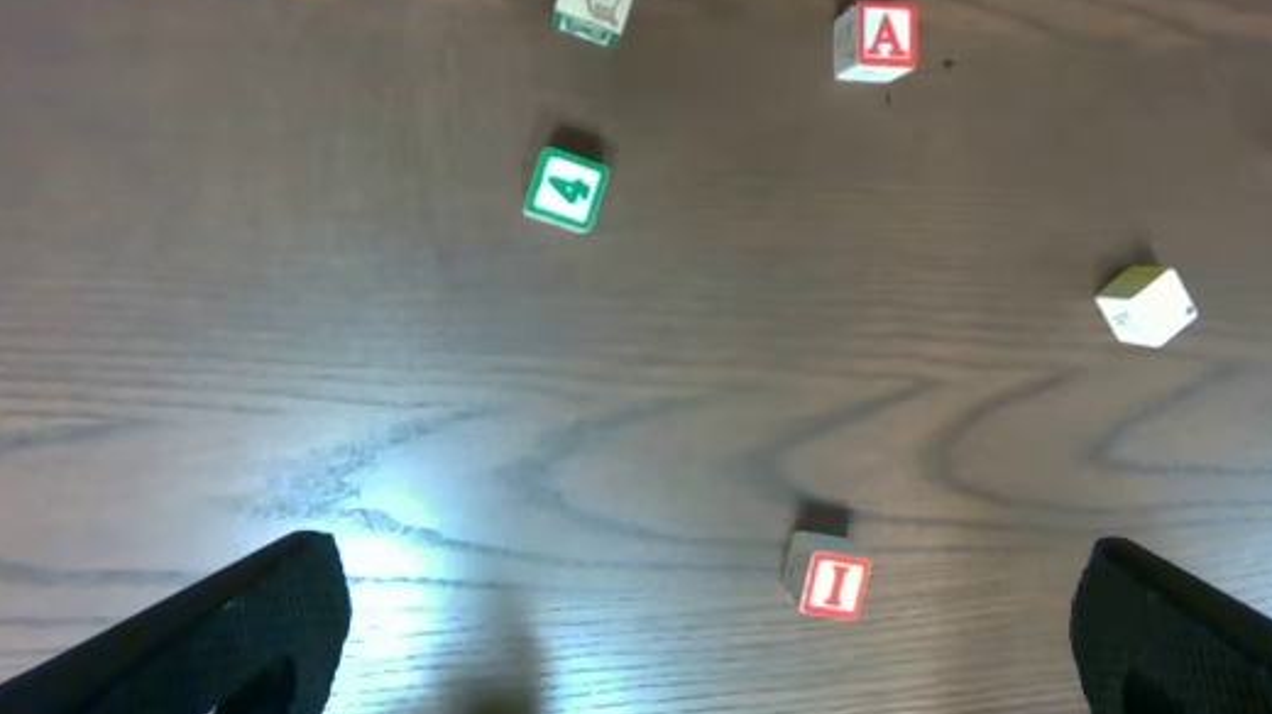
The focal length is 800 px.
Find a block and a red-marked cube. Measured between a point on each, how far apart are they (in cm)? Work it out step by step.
Block: at (879, 23), depth ≈ 36.4 cm
Red-marked cube: at (825, 566), depth ≈ 37.3 cm
Offset across the image ≈ 25.3 cm
Depth offset = 37.3 - 36.4 = 0.9 cm
Distance = √(offset across the image² + depth offset²) = √(25.3² + 0.9²) = 25.3 cm
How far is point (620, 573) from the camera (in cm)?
38.2
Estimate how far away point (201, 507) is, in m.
0.340
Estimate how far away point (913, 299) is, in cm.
40.7
